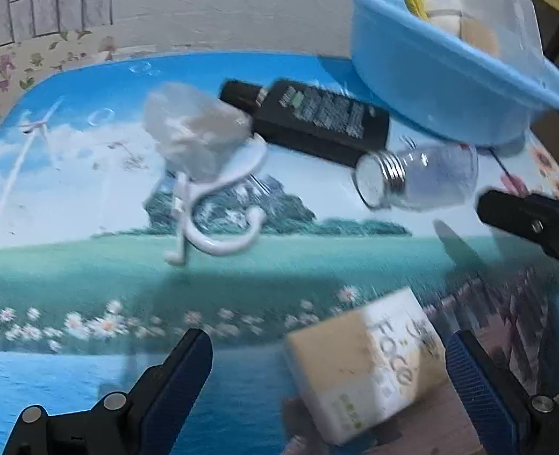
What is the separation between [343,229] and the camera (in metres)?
0.180

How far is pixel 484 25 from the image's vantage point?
7.68 inches

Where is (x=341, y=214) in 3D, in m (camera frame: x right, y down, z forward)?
(0.035, -0.007, 0.186)

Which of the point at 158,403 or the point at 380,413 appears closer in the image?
the point at 158,403

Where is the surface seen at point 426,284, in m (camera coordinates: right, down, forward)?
(0.079, 0.031, 0.165)

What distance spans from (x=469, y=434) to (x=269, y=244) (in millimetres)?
140

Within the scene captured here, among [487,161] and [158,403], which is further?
[487,161]

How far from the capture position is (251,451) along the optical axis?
0.359 feet

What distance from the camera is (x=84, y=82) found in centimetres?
24.9

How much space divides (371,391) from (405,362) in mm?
19

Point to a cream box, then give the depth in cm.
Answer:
[368, 367], 11.3 cm

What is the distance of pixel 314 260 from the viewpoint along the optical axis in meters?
0.166

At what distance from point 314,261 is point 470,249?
0.105 metres

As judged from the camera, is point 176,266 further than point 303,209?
No

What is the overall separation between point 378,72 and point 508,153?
0.522 feet

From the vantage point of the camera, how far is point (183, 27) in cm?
61.4

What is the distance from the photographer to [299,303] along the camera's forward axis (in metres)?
0.151

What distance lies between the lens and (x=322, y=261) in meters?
0.167
